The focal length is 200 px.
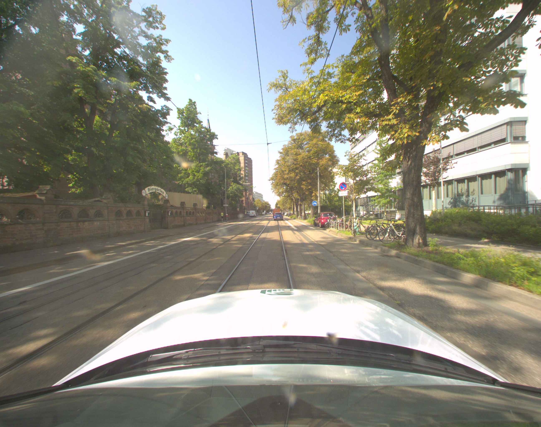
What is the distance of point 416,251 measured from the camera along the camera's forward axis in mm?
6445

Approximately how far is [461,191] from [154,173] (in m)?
28.6

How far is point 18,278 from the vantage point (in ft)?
18.3

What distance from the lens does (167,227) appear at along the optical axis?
2004 centimetres

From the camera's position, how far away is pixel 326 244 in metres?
9.29

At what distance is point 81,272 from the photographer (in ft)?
18.8

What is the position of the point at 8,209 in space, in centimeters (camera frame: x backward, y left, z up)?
(-840, 1061, 15)

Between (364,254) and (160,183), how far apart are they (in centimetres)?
2253

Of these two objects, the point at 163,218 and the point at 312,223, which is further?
the point at 312,223

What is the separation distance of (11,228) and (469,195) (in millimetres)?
27950

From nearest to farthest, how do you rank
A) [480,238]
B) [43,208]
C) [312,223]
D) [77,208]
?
[480,238], [43,208], [77,208], [312,223]

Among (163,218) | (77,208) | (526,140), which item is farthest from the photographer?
(163,218)

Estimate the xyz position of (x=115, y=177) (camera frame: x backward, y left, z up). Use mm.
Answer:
(-16768, 12678, 2920)

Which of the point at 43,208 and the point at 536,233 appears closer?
the point at 536,233

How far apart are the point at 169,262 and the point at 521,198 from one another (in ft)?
69.2

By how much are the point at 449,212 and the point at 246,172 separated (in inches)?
1715

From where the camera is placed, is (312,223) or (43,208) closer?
(43,208)

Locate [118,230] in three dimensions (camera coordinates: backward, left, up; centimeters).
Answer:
(-1399, 1038, -116)

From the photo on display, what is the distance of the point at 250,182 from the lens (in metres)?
42.2

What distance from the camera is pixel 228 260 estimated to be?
6485mm

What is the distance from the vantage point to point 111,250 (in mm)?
9925

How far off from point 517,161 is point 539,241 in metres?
9.68

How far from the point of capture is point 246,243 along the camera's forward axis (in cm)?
1006
